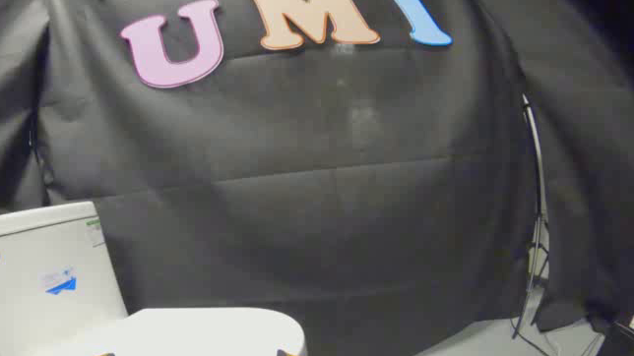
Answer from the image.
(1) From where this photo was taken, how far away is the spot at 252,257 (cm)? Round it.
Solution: 78 centimeters
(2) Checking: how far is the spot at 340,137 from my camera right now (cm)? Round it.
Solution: 81 centimeters
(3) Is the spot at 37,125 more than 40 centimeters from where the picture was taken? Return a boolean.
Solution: true
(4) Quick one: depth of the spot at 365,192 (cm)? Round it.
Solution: 81 centimeters
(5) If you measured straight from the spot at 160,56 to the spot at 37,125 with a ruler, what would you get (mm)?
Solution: 451 millimeters
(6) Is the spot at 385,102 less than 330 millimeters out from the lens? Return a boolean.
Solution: false
